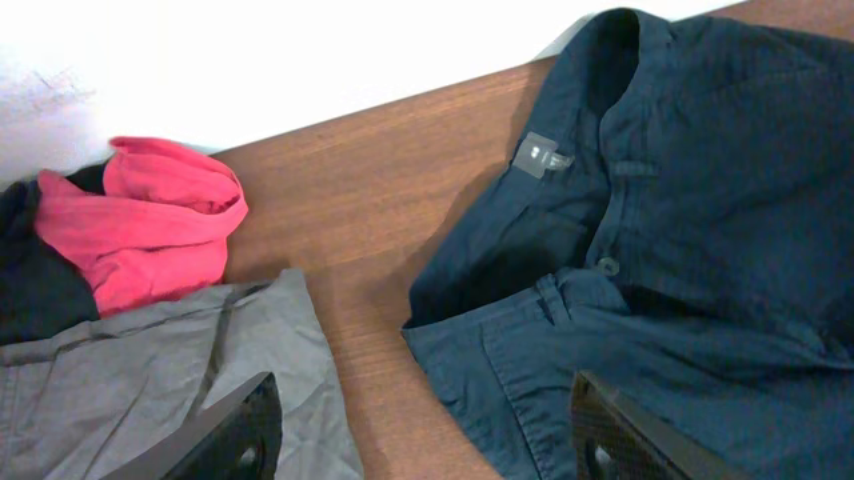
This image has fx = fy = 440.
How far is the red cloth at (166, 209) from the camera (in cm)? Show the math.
Actual size ≈ 16.7 cm
Endpoints: (64, 256), (236, 178)
Apparent size = √((236 - 64)² + (256 - 178)²) = 189 px
Depth = focal length · actual size / apparent size = 440 · 16.7 / 189 = 38.9 cm
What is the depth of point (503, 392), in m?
0.336
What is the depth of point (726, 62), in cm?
37.2
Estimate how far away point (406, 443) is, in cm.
35.5
